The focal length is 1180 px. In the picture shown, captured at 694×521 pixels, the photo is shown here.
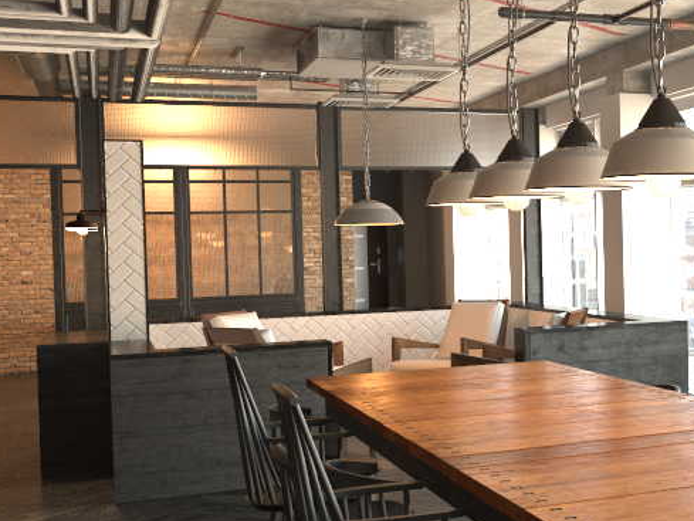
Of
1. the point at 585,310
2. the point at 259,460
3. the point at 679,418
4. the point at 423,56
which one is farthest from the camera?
the point at 423,56

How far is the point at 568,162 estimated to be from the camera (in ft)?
12.2

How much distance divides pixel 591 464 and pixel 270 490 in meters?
1.70

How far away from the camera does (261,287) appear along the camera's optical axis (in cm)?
1262

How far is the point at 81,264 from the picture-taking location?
12360 mm

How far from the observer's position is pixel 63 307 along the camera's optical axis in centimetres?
1232

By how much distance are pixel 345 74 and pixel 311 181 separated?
5962mm

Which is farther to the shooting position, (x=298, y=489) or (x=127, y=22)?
(x=127, y=22)

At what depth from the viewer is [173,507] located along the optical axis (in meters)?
7.00

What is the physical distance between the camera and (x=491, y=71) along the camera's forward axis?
11.9 m

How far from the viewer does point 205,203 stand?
12.5m

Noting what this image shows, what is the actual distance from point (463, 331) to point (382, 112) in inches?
101

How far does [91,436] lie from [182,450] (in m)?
1.26

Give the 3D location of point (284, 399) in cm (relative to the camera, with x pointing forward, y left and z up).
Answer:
(308, 14, -34)

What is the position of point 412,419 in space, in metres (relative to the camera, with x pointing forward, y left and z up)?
(4.17, -0.23, -0.54)

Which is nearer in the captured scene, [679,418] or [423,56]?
[679,418]

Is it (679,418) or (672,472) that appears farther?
(679,418)

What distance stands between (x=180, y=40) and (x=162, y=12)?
134 inches

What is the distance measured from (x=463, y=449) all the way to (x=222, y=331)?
15.4 ft

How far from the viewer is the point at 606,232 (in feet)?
34.2

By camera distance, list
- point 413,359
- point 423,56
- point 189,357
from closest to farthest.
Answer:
1. point 189,357
2. point 423,56
3. point 413,359

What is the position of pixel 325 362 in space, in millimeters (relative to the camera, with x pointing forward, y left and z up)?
(7419, 99, -610)

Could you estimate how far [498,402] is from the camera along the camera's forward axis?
447 cm
